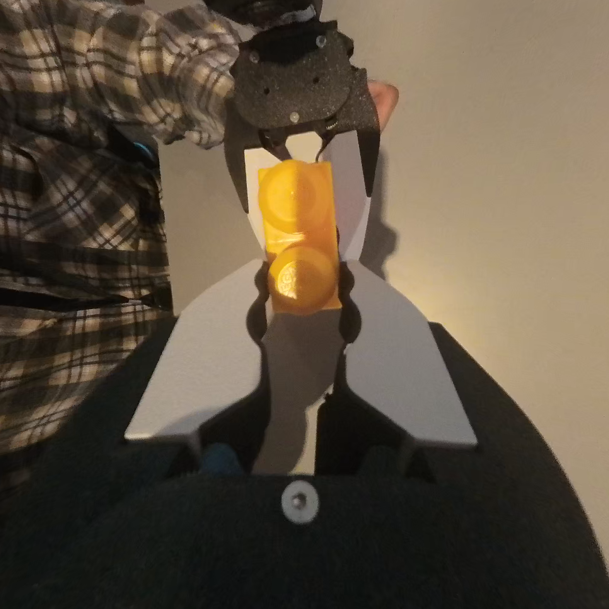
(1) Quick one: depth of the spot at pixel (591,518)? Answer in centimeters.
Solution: 30.5 cm
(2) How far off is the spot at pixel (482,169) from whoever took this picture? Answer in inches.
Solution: 11.4 in
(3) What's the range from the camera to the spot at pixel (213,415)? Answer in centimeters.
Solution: 6.7 cm
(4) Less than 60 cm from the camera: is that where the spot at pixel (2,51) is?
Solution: yes
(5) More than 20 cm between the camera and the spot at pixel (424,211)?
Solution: yes
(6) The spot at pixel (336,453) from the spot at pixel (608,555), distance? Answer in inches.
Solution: 10.3 in
